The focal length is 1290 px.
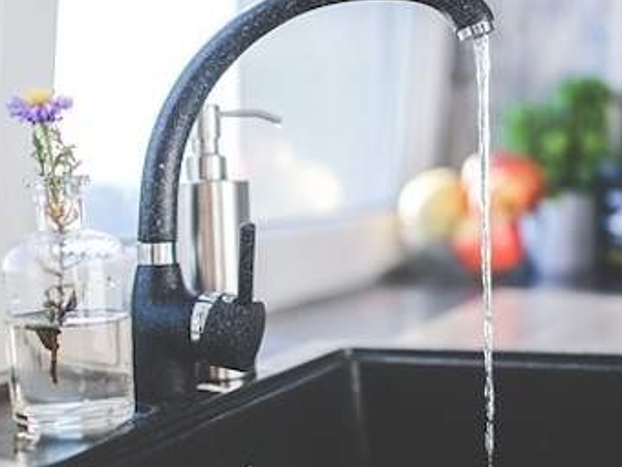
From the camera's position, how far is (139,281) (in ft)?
3.35

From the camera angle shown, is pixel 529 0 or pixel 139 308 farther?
pixel 529 0

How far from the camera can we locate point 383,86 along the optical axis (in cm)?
227

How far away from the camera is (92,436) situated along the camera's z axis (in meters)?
0.88

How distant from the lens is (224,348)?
1.00 meters

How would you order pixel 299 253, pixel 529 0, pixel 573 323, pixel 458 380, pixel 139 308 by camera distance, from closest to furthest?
pixel 139 308 < pixel 458 380 < pixel 573 323 < pixel 299 253 < pixel 529 0

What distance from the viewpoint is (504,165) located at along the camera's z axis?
2.14 m

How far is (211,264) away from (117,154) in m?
0.29

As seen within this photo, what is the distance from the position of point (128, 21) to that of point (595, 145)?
954 millimetres

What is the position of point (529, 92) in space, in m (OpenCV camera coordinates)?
(0.39, -0.25, 2.29)

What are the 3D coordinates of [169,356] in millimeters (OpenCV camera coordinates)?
(-109, 95, 1013)

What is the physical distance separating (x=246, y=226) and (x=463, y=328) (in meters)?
0.59

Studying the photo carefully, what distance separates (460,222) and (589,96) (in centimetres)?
30

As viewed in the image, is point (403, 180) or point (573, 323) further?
point (403, 180)

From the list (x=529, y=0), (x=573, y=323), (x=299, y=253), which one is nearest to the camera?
(x=573, y=323)

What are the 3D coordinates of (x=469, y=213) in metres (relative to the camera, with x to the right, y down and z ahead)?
(0.26, -0.03, 2.15)

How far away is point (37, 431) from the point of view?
0.91 m

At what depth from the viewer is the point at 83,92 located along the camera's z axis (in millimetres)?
1332

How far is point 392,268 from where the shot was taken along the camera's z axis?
89.1 inches

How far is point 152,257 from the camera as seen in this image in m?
1.02

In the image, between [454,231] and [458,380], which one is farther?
[454,231]

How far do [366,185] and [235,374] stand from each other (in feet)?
3.75

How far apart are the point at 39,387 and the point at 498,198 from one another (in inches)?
52.0
